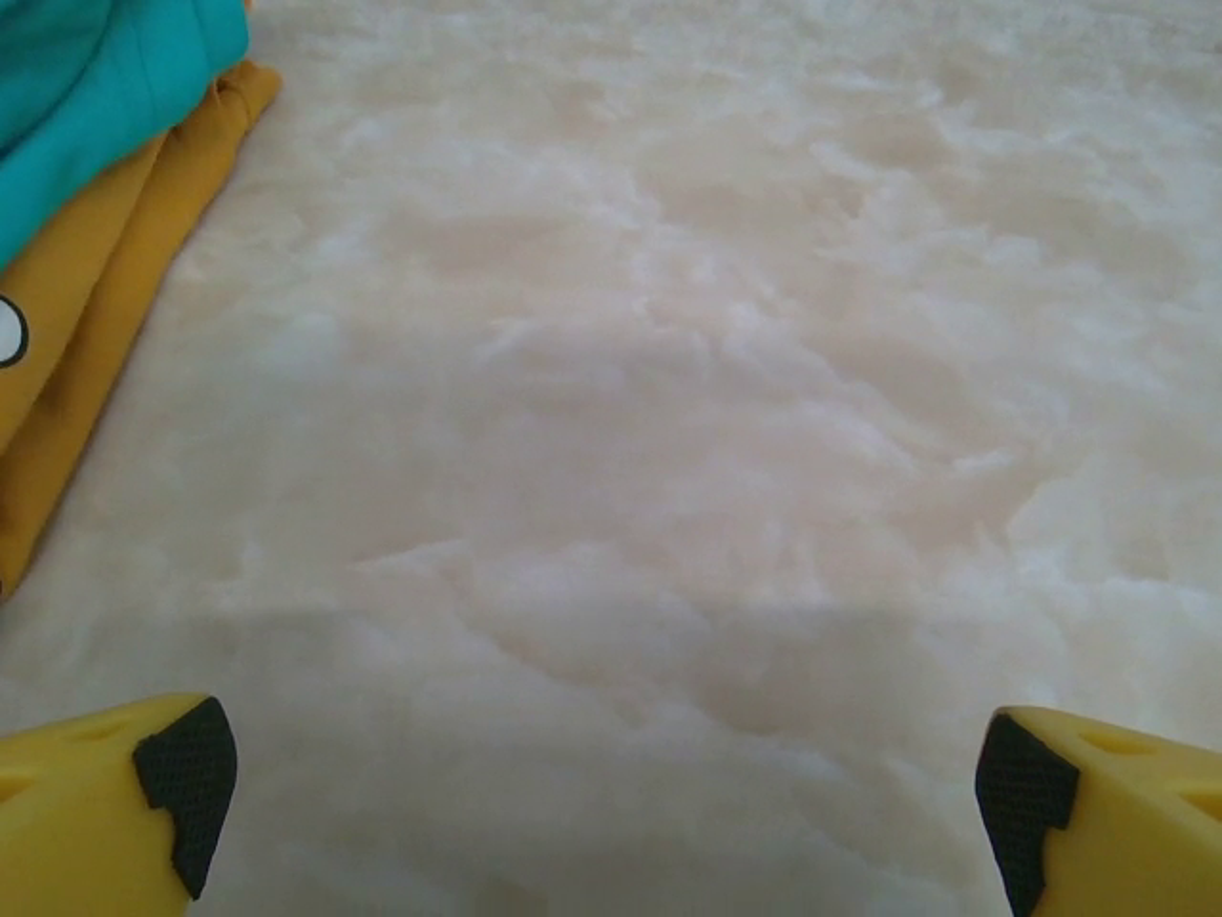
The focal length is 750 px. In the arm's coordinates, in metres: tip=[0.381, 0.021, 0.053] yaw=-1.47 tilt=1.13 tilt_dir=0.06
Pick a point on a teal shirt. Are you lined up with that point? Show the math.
Teal shirt: at (96, 79)
Going straight down, the gripper lands at: (585, 818)
Gap right in the image ≈ -0.112 m
Gap up in the image ≈ 0.133 m
Image right, in the arm's axes = (cos(yaw), sin(yaw)) = (cos(-1.47), sin(-1.47)) = (0.101, -0.995)
Image up, in the arm's axes = (-sin(yaw), cos(yaw)) = (0.995, 0.101)
Move = gap right × image right + gap up × image up = -0.112 × (0.101, -0.995) + 0.133 × (0.995, 0.101) = (0.121, 0.125) m
Target = tip + move = (0.381, 0.021) + (0.121, 0.125) = (0.502, 0.146) m
Distance to move = √(0.121² + 0.125²) = 0.174 m
Lined up (within 0.02 m)? 0.174 ≥ 0.02, so no
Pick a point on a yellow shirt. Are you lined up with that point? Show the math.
Yellow shirt: at (115, 287)
Going straight down, the gripper lands at: (585, 818)
Gap right in the image ≈ -0.111 m
Gap up in the image ≈ 0.106 m
Image right, in the arm's axes = (cos(yaw), sin(yaw)) = (cos(-1.47), sin(-1.47)) = (0.101, -0.995)
Image up, in the arm's axes = (-sin(yaw), cos(yaw)) = (0.995, 0.101)
Move = gap right × image right + gap up × image up = -0.111 × (0.101, -0.995) + 0.106 × (0.995, 0.101) = (0.094, 0.121) m
Target = tip + move = (0.381, 0.021) + (0.094, 0.121) = (0.475, 0.142) m
Distance to move = √(0.094² + 0.121²) = 0.153 m
Lined up (within 0.02 m)? 0.153 ≥ 0.02, so no
